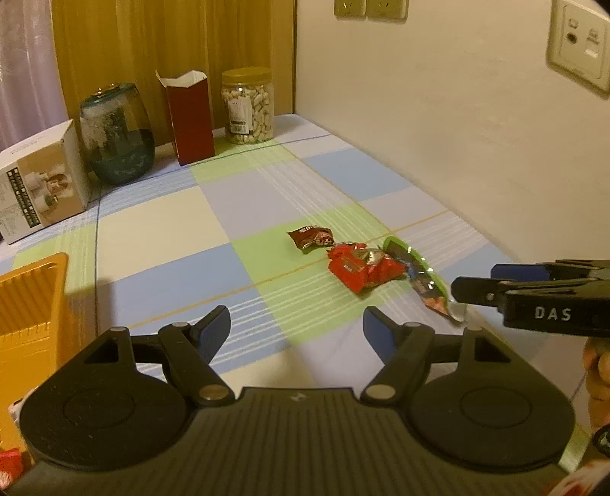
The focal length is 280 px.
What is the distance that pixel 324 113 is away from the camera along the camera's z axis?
56.2cm

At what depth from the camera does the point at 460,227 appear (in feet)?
1.110

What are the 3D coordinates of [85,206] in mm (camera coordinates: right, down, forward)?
(-346, -58, 369)

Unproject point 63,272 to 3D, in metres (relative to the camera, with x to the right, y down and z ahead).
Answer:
(-0.219, 0.029, 0.198)

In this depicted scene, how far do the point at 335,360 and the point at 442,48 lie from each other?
39.0 centimetres

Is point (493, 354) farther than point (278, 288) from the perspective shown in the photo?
No

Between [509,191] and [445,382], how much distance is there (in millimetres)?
329

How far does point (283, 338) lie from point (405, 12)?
0.447 meters

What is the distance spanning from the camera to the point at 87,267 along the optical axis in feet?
0.930

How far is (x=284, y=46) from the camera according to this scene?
523 mm

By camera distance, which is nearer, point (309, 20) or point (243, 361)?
point (243, 361)

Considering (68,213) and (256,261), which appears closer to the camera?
(256,261)

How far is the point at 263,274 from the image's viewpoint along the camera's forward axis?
0.284 m

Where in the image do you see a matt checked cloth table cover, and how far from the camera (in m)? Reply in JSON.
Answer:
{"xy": [160, 224], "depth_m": 0.342}

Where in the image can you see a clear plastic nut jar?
(248, 106)

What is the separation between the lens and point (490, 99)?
251mm

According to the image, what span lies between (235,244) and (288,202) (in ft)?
0.329

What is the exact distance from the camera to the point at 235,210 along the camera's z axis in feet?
1.190

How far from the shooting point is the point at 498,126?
0.258m
